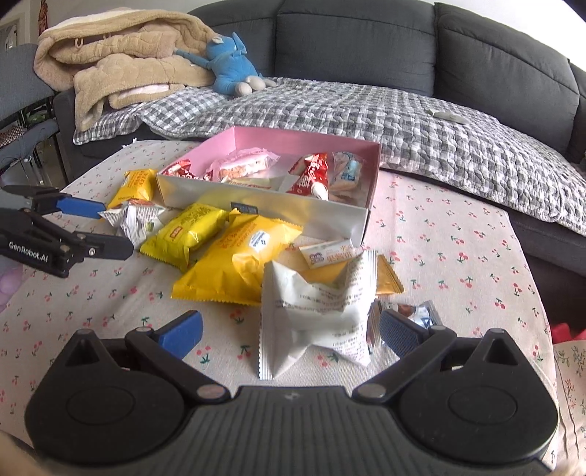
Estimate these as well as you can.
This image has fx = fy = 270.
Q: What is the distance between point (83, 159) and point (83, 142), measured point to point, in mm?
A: 93 mm.
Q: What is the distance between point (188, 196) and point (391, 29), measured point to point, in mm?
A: 891 mm.
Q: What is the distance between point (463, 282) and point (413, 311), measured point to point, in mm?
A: 90 mm.
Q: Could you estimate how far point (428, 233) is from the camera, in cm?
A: 28.9 cm.
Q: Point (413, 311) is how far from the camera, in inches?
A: 7.5 in.
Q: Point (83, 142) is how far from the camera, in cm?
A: 68.4 cm.
